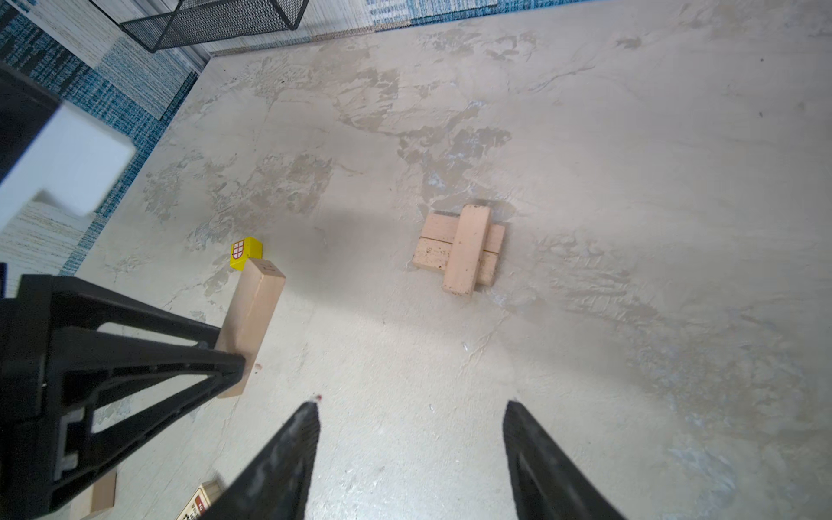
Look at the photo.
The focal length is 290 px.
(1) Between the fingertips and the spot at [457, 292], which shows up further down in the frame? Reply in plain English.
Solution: The fingertips are further down in the frame.
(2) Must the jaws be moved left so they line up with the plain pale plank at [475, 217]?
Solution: No.
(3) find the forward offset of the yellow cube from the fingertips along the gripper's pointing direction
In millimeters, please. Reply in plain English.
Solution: About 251 mm along the axis.
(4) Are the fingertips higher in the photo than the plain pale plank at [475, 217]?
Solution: No.
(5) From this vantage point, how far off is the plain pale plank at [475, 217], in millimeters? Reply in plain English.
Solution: The plain pale plank at [475, 217] sits about 255 mm away.
